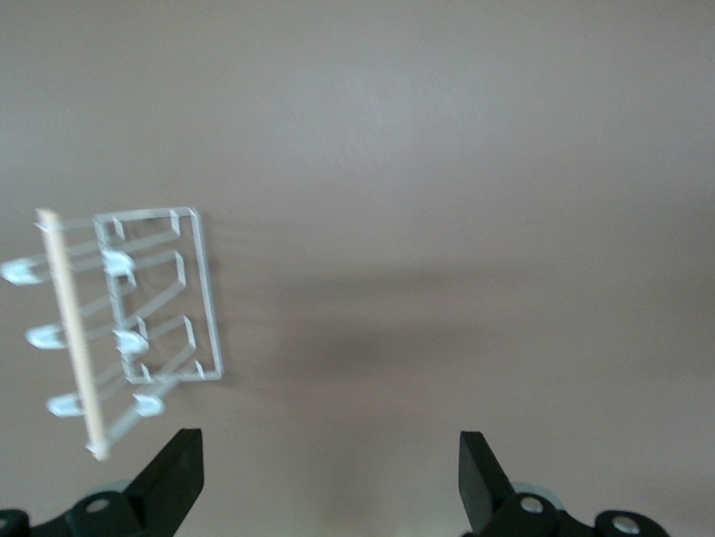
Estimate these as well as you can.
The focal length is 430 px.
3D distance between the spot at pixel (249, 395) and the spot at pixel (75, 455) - 29.4 cm
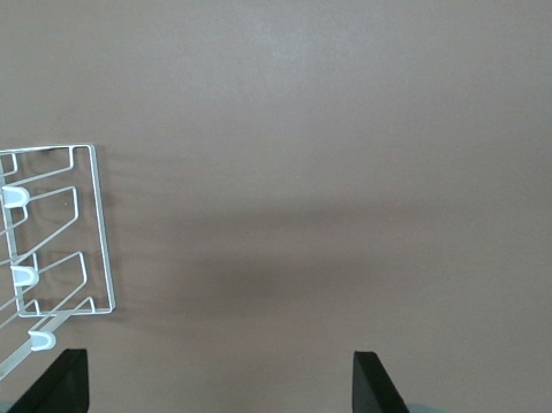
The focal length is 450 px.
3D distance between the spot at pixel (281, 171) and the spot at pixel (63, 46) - 30.9 cm
